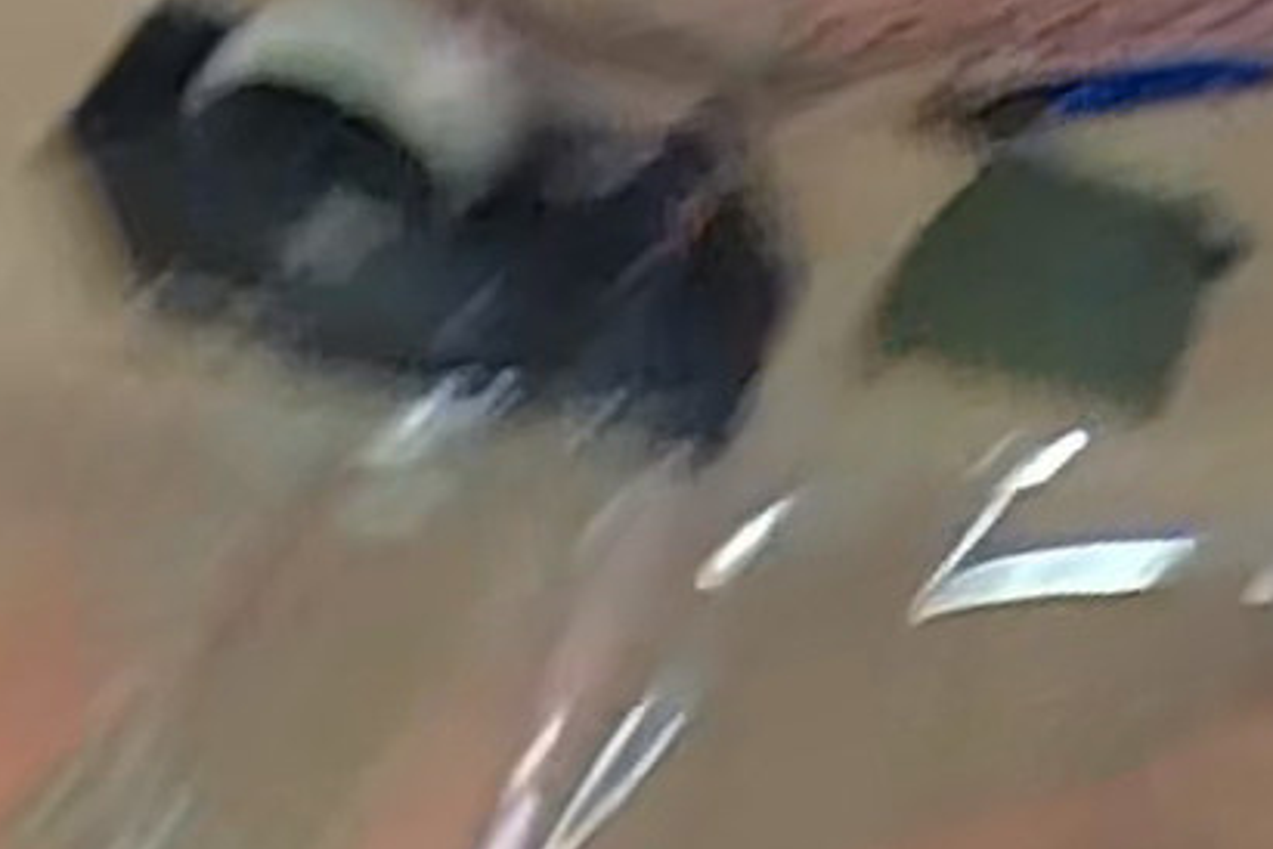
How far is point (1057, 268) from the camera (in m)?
0.756
